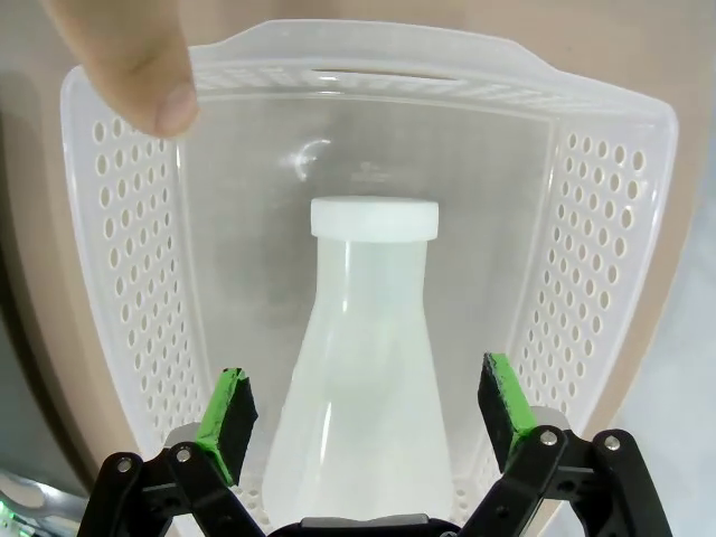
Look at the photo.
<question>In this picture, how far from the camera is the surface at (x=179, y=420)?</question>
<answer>Approximately 7.6 inches.</answer>
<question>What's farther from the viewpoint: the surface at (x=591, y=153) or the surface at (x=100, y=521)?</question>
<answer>The surface at (x=591, y=153) lies farther out.</answer>
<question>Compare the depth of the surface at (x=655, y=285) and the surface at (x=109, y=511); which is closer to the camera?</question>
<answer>The surface at (x=109, y=511), by the look of it.</answer>
